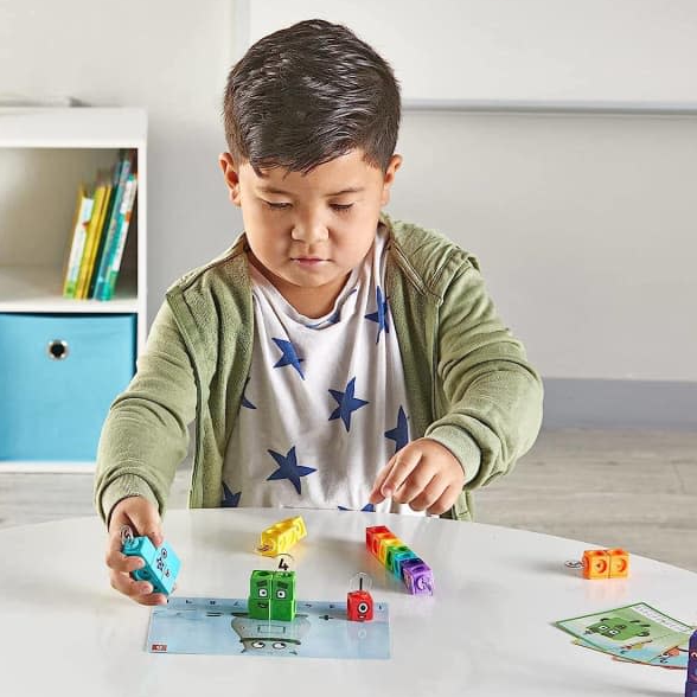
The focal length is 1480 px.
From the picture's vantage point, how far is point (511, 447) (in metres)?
1.34

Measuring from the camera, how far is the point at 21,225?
316 cm

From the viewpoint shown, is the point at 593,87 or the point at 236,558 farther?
the point at 593,87

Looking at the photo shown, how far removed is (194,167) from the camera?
3.16m

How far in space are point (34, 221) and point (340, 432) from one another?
72.0 inches

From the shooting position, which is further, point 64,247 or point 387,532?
point 64,247

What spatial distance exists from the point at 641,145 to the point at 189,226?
0.98m

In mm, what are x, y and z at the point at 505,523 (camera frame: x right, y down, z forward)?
(286, 318, 2704)

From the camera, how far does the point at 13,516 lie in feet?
8.69

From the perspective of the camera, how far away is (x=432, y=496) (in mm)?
1210

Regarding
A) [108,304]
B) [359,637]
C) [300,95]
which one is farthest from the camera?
[108,304]

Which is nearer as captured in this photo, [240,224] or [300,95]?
[300,95]

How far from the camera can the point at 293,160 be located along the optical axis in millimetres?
1315

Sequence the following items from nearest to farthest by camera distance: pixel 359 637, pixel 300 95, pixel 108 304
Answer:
pixel 359 637 < pixel 300 95 < pixel 108 304

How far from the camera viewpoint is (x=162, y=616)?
1.05 m

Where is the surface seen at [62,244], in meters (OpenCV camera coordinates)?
(-0.62, -0.22, 3.18)

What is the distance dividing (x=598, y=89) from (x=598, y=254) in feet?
1.17

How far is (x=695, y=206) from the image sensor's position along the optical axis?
322cm

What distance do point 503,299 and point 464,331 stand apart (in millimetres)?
1811

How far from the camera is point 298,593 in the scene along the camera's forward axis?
111cm

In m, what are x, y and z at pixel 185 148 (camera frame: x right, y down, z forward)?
(-0.35, -0.42, 3.14)

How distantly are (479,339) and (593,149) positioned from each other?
181 cm

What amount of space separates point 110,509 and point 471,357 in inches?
16.5
